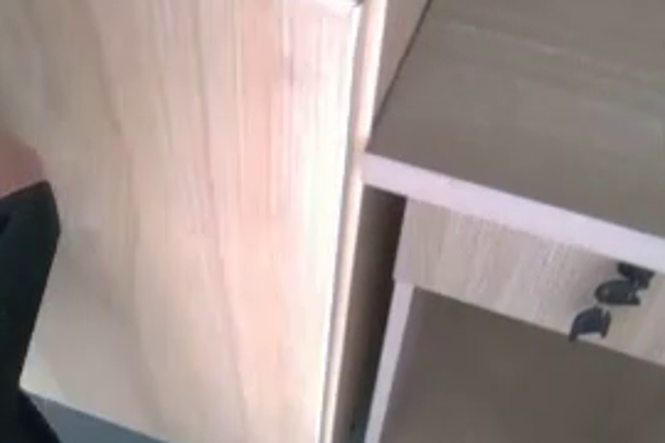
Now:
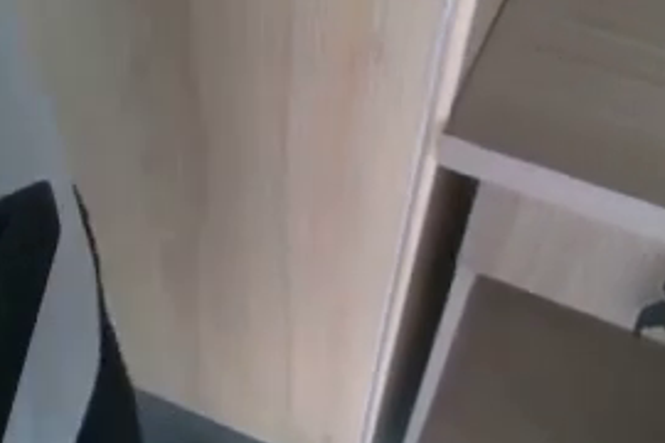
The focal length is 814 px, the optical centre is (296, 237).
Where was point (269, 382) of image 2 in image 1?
[222, 404]
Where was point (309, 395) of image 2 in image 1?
[262, 414]
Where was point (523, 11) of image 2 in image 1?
[443, 22]
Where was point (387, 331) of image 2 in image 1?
[332, 348]
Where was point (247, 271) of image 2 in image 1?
[187, 297]
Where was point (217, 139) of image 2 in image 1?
[143, 167]
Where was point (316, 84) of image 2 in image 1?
[234, 109]
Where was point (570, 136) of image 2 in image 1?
[493, 148]
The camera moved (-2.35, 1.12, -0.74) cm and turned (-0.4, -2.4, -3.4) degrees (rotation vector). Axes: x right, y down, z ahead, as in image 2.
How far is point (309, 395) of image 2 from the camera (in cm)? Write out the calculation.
Same point in image 1: (262, 414)
Lens distortion: small
Corrected for the turn = (262, 414) rotated by (0.4, 2.4, 3.4) degrees = (286, 407)
Disparity in x = 286 − 309 = -23 px
Pixels from centre = 286 − 296 = -10 px
Depth = (focal length × move right − pixels from centre × move ahead) / disparity = (814 × (-2.35) − (-10) × (-0.74)) / (-23) = (-1912.9 − 7.4) / (-23) = -1920.3 / (-23) = 83.5 cm
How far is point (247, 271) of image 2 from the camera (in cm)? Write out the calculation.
Same point in image 1: (187, 297)
Lens distortion: small
Corrected for the turn = (187, 297) rotated by (0.4, 2.4, 3.4) degrees = (218, 285)
Disparity in x = 218 − 247 = -29 px
Pixels from centre = 218 − 296 = -78 px
Depth = (focal length × move right − pixels from centre × move ahead) / disparity = (814 × (-2.35) − (-78) × (-0.74)) / (-29) = (-1912.9 − 57.72) / (-29) = -1970.62 / (-29) = 68.0 cm
